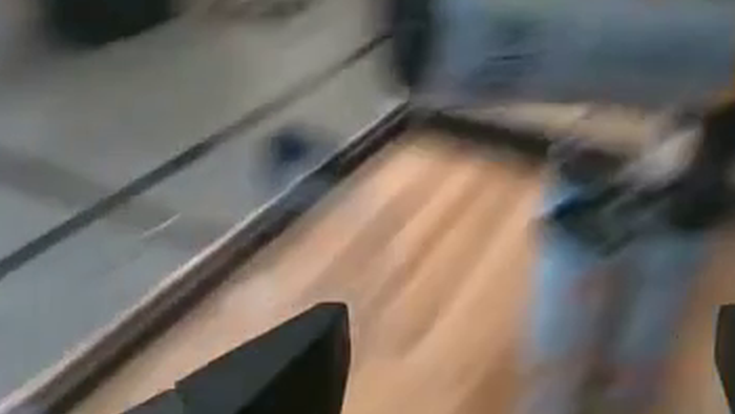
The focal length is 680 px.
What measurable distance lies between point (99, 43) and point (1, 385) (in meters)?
2.27

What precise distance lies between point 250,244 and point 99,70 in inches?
115.27

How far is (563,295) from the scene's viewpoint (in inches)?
16.38

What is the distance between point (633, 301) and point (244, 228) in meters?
0.36

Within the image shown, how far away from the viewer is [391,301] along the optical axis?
582 mm

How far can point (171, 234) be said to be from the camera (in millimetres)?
2204

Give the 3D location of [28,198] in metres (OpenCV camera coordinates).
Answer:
(-1.079, -0.026, 2.403)

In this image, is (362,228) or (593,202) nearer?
(593,202)

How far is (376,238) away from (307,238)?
0.07m

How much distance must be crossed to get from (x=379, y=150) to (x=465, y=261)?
0.744 feet

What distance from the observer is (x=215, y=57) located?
3.41 meters

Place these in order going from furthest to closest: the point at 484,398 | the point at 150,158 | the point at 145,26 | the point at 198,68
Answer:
the point at 145,26 > the point at 198,68 > the point at 150,158 > the point at 484,398

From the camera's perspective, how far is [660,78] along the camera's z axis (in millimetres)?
207

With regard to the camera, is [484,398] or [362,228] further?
[362,228]

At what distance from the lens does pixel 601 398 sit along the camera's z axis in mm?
474

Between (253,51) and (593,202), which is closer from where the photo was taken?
(593,202)

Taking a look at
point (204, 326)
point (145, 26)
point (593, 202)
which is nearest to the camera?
point (593, 202)

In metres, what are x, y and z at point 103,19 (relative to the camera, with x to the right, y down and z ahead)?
(-1.256, -0.909, 3.564)

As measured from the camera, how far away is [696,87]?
0.689ft

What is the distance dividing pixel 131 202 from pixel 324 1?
218.7 centimetres

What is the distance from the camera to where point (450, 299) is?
1.907 feet

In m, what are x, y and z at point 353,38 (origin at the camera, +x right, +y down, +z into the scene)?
(-0.056, -0.879, 3.637)

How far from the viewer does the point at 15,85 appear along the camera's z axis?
10.331ft
